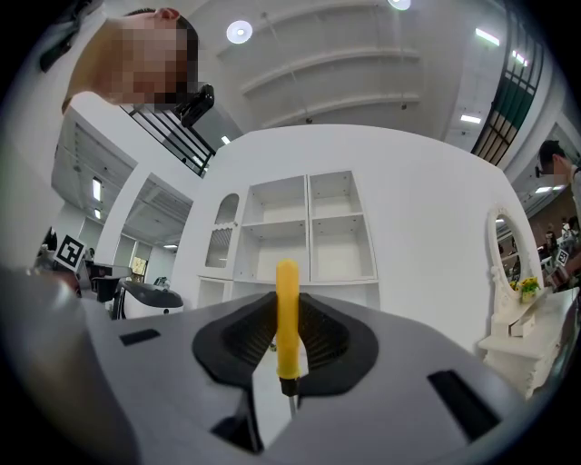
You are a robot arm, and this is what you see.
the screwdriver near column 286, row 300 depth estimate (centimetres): 10
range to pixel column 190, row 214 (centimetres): 173
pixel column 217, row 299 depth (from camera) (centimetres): 83
